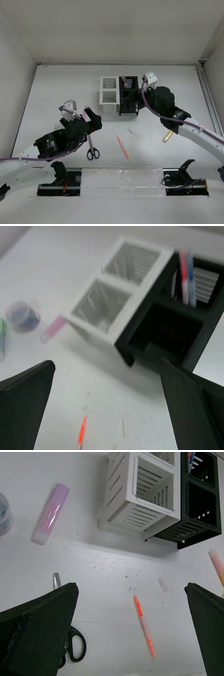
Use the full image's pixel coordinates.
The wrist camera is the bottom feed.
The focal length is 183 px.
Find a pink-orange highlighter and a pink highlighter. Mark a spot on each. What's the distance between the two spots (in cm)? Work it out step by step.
Pink-orange highlighter: pixel (218, 565), depth ≈ 53.2 cm
Pink highlighter: pixel (49, 513), depth ≈ 32.3 cm
Difference in the image plane ≈ 40.2 cm
Depth difference = 53.2 − 32.3 = 20.9 cm
Straight-line distance = √(difference in the image plane² + depth difference²) = √(40.2² + 20.9²) = 45.3 cm
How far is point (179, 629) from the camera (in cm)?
43.2
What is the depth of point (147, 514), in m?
0.313
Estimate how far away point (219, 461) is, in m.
0.651
